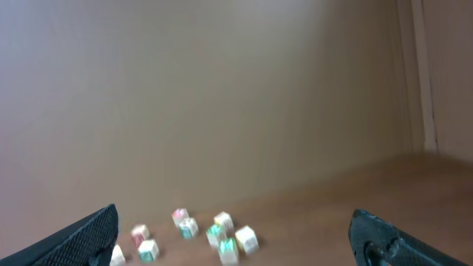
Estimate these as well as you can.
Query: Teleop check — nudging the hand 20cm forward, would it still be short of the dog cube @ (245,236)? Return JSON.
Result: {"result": true}
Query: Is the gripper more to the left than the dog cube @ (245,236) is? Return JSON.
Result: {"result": true}
